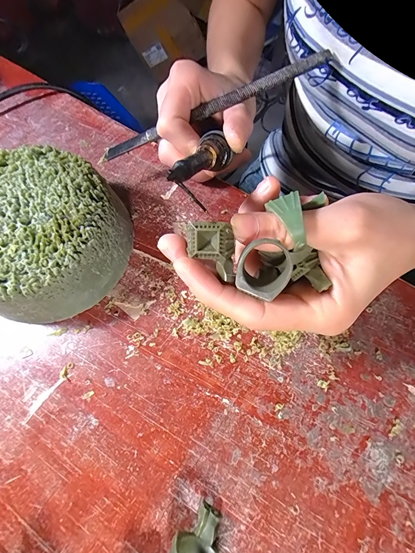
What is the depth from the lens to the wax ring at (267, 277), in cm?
12.2
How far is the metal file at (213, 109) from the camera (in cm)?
18.3
